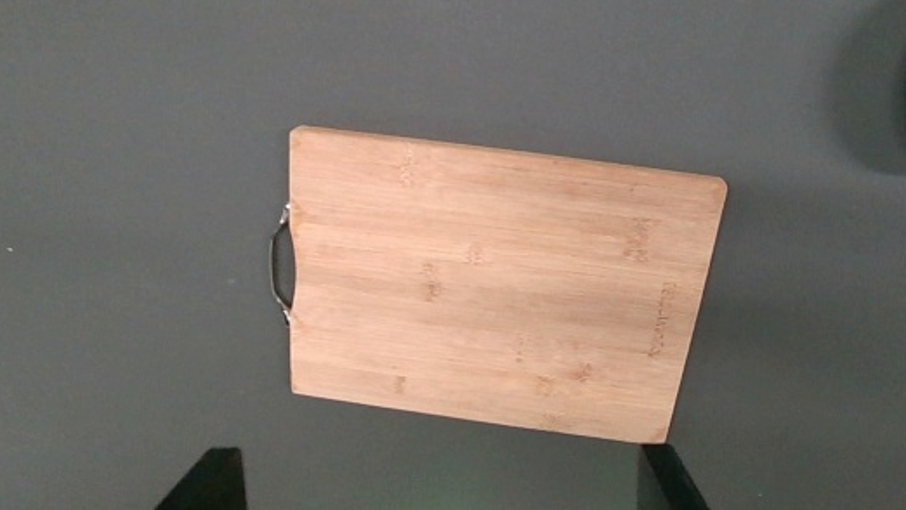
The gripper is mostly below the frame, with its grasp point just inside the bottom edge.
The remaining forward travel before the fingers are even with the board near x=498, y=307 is 15.0 in.
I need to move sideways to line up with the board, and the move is 0.8 in right.
